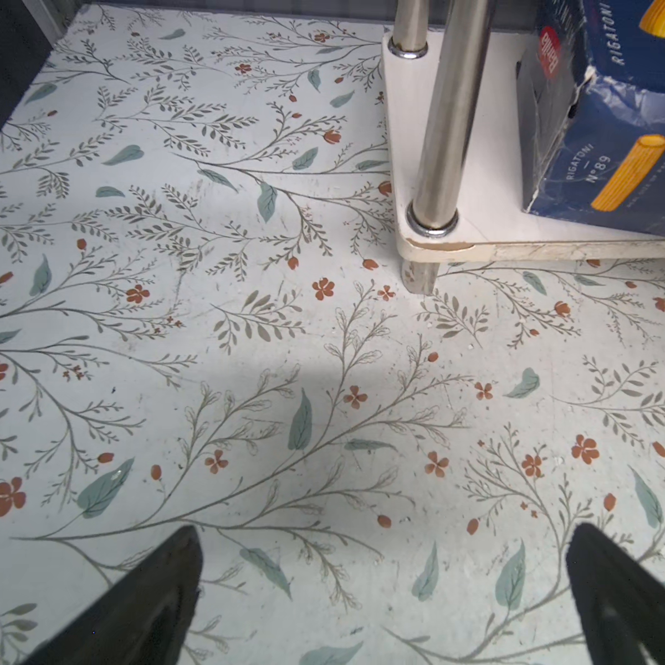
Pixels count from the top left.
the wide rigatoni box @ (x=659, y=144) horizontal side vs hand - right
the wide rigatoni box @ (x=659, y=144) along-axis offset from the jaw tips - 13.1 cm
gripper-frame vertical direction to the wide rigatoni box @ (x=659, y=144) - up
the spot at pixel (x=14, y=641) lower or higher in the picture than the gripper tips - lower
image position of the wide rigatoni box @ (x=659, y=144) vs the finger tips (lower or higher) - higher
